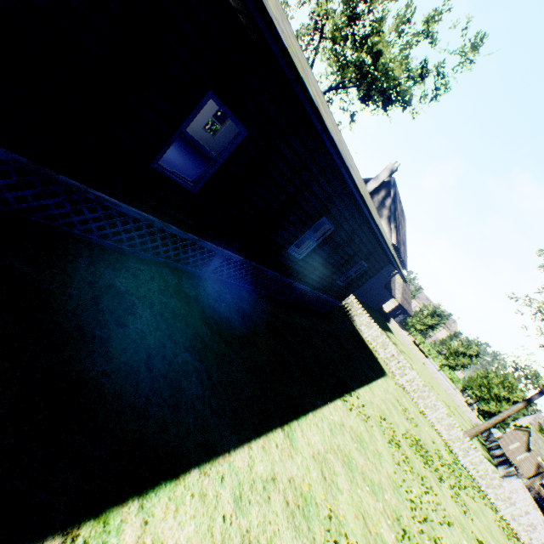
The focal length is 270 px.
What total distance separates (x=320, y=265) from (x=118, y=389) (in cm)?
837

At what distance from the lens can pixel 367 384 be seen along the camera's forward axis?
12539 millimetres

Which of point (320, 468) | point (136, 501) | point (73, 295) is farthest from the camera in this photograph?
point (320, 468)

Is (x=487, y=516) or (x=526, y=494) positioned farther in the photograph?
(x=526, y=494)

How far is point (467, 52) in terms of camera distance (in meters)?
19.7

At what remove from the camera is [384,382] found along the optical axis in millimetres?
15312

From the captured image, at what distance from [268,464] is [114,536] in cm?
270

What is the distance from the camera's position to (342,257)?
11.3 metres

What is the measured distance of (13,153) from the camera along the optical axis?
3.69m

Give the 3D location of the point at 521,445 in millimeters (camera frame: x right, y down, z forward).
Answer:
(37031, 25802, 40375)

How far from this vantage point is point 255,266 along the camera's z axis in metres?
8.41

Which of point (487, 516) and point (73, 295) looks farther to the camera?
point (487, 516)

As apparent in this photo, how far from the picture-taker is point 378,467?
7805 mm

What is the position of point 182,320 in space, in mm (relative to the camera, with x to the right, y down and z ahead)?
(-1887, 1028, 5723)

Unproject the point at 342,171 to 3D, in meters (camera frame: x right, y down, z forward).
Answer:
(1.40, -1.99, 5.37)

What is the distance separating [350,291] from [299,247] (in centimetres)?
458

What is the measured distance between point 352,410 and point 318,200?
7013 mm

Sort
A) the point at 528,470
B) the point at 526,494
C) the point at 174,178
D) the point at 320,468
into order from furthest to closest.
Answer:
the point at 528,470 → the point at 526,494 → the point at 320,468 → the point at 174,178

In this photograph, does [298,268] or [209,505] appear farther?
[298,268]

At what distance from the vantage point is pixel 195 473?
3.72 m

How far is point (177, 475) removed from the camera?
11.6 feet

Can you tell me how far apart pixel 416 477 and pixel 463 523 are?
286 cm

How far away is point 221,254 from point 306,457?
16.8ft
